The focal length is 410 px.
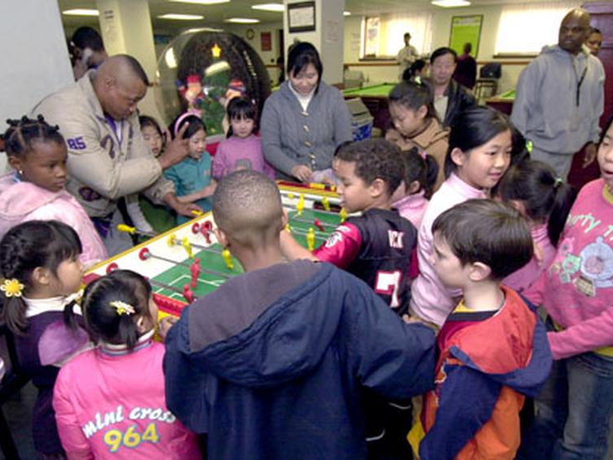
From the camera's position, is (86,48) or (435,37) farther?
(435,37)

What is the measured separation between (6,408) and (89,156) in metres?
1.36

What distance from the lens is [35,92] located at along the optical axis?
243cm

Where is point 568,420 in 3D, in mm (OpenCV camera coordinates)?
(884, 644, 1371)

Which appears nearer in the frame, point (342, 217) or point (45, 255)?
point (45, 255)

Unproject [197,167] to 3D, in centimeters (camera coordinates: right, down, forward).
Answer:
(-71, -41, 273)

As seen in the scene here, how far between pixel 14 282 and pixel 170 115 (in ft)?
9.22

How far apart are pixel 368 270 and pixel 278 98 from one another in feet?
5.37

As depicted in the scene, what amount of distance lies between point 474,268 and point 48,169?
5.36 ft

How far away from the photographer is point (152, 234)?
2309 mm

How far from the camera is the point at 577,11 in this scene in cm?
280

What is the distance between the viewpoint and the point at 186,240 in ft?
5.98

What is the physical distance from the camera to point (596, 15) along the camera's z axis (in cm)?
392

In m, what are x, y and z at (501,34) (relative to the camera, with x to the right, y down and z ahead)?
(5.13, -5.14, 10.72)

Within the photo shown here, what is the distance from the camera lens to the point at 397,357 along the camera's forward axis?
0.87 m

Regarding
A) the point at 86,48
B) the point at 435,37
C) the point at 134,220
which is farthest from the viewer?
the point at 435,37

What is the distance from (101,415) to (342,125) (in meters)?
2.19

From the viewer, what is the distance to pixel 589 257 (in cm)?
125

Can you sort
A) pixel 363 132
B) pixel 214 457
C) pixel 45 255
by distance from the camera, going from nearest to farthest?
pixel 214 457, pixel 45 255, pixel 363 132

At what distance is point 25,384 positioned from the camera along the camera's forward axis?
6.73ft

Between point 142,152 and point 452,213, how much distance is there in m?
1.84

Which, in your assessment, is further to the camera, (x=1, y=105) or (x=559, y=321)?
(x=1, y=105)

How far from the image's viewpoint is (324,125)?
272 cm
